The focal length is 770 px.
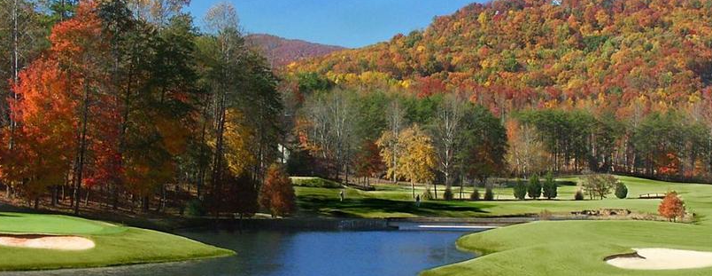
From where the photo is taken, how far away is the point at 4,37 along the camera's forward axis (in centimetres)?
4870

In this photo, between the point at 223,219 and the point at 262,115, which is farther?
the point at 262,115

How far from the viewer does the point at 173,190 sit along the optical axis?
6531 centimetres

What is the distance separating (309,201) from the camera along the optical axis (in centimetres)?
7045

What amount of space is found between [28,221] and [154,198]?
84.4ft

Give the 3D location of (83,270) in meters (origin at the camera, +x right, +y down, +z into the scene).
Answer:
(-10.03, 4.86, 28.23)

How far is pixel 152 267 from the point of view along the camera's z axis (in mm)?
29784

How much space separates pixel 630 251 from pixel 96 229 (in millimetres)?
22345

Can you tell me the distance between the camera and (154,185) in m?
49.4

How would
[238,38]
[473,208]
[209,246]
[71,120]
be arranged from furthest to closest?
1. [473,208]
2. [238,38]
3. [71,120]
4. [209,246]

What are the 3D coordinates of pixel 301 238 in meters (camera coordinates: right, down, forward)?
(-3.32, 6.10, 46.71)

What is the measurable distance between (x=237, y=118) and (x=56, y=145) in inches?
790

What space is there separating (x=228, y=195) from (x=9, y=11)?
1798cm

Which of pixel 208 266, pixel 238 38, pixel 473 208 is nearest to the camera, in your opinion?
pixel 208 266

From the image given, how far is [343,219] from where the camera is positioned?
59617 mm

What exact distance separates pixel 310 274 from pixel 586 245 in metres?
10.9

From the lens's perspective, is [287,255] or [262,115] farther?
[262,115]

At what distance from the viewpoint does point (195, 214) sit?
173 ft

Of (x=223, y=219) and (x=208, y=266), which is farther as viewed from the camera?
(x=223, y=219)

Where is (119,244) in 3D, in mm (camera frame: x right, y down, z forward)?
(-9998, 4482, 32340)

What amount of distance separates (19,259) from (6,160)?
1751 centimetres

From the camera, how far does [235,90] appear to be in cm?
5674

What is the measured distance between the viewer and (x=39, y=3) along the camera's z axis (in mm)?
52010
